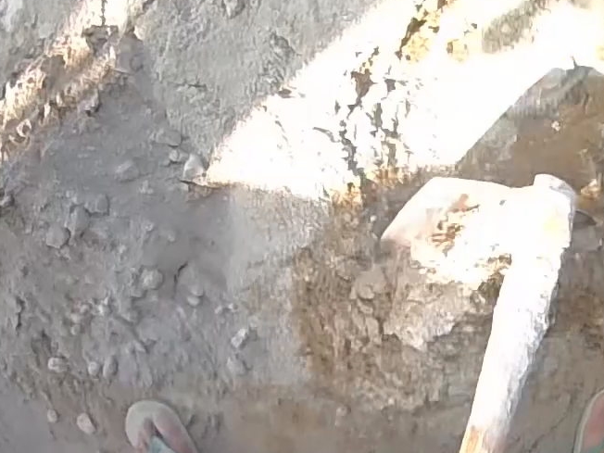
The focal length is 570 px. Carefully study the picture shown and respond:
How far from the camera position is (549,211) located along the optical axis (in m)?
0.42

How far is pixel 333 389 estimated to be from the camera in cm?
82.4

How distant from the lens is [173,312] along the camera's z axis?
80.9cm

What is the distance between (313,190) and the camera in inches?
27.93

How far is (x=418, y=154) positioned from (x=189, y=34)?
326 millimetres

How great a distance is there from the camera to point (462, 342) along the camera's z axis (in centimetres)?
64.8

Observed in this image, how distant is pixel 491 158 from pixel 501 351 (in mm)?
363

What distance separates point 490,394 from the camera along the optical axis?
43.2 cm

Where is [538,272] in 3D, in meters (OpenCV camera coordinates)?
(0.186, 0.034, 0.423)

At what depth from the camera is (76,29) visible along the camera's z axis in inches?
25.43

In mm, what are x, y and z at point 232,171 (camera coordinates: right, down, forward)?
(-91, -72, 742)

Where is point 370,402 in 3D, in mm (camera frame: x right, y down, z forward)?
(96, 258, 812)

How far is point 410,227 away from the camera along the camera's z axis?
1.954 feet

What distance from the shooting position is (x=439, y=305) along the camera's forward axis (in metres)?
0.60
